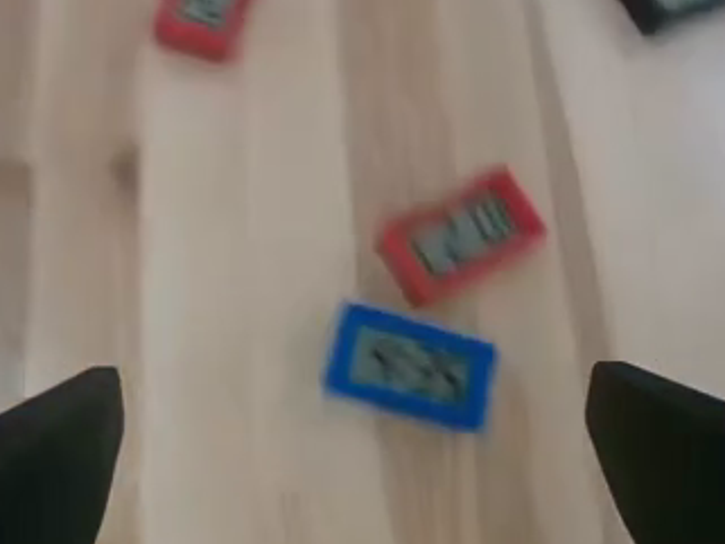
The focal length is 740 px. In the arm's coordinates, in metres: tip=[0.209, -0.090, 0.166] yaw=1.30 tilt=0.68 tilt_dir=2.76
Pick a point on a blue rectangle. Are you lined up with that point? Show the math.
Blue rectangle: at (412, 364)
Spot straight below the gripper: (283, 470)
Error right in the picture ≈ 0.049 m
Error up in the picture ≈ 0.040 m
Picture right, in the arm's axes = (cos(yaw), sin(yaw)) = (cos(1.30), sin(1.30)) = (0.267, 0.964)
Picture up, in the arm's axes = (-sin(yaw), cos(yaw)) = (-0.964, 0.267)
Move = error right · picture right + error up · picture up = 0.049 · (0.267, 0.964) + 0.040 · (-0.964, 0.267) = (-0.025, 0.058) m
New position = tip + move = (0.209, -0.090) + (-0.025, 0.058) = (0.184, -0.032) m
Length of the move = √((-0.025)² + 0.058²) = 0.063 m
Lined up (within 0.02 m)? 0.063 ≥ 0.02, so no
